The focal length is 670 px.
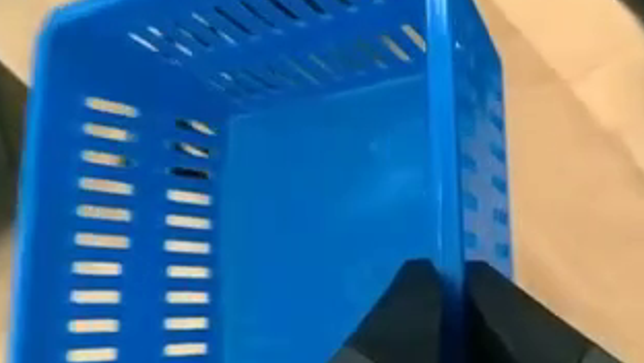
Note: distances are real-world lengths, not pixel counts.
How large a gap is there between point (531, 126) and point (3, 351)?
0.326 m

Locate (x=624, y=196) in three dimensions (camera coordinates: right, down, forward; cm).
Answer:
(13.3, 0.7, 28.1)

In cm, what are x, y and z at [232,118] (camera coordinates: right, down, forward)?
(-2.7, -1.9, 21.0)

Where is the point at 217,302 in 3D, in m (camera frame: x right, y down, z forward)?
(-0.029, 0.035, 0.197)

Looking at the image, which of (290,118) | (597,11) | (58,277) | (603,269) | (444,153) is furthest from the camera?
(597,11)

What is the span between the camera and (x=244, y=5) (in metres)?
0.163

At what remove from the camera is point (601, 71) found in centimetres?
30.3

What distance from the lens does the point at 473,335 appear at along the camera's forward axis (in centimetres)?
9.0

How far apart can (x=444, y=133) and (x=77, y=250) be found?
10.7 cm

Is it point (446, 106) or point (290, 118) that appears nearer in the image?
point (446, 106)

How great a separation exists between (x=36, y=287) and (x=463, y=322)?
11.2 cm

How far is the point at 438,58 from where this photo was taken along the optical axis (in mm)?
111

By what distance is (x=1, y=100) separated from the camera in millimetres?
406

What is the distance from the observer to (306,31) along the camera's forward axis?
6.73 inches

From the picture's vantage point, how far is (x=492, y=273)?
0.098 metres

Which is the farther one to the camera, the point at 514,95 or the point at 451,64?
the point at 514,95

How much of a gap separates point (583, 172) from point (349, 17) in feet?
0.568

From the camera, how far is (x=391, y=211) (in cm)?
17.4

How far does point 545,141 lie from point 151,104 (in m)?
0.189

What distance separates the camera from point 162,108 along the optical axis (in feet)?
0.640

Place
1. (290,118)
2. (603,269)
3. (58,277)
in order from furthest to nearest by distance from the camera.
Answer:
(603,269), (290,118), (58,277)

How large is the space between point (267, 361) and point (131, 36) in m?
0.094

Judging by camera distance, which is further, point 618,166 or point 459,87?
point 618,166
